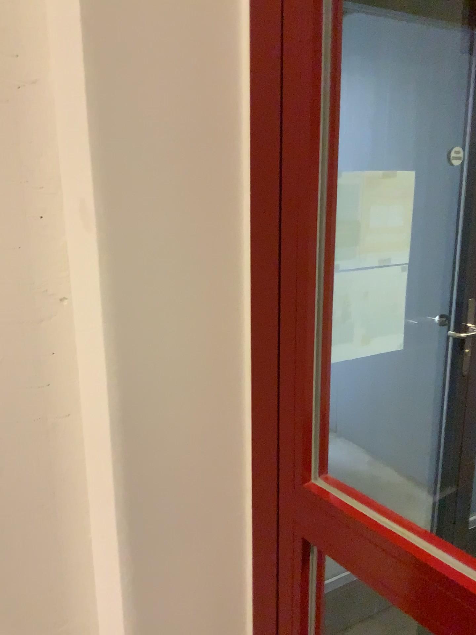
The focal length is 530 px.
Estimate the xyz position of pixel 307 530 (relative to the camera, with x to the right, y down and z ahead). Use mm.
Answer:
(110, 343, 819)

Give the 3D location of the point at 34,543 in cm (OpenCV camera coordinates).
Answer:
(-32, 37, 83)

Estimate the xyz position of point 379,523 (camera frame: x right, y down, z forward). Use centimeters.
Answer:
(19, 29, 71)

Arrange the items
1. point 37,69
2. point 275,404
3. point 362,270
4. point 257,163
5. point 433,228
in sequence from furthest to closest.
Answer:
1. point 362,270
2. point 433,228
3. point 275,404
4. point 257,163
5. point 37,69

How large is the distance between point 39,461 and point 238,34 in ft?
2.33

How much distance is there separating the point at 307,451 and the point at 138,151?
1.69ft

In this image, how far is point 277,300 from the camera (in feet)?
2.65

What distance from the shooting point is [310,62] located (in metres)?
0.70

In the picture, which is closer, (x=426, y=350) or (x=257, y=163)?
(x=257, y=163)

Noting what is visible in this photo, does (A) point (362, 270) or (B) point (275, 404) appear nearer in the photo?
(B) point (275, 404)

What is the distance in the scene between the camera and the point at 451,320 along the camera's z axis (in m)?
1.41

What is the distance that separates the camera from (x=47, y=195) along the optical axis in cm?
75

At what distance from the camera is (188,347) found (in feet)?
2.70

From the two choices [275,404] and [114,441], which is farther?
[275,404]

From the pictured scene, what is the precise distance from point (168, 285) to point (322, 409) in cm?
31

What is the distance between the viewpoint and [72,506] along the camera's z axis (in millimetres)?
854

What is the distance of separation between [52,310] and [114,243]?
16 cm

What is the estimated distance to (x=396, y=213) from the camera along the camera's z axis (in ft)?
5.67

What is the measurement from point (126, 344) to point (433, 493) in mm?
1737

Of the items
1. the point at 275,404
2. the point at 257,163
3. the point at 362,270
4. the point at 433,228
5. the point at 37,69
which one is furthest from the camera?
the point at 362,270

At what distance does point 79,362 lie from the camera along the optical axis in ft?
2.67

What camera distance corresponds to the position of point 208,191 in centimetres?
79

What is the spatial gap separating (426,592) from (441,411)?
4.58 ft
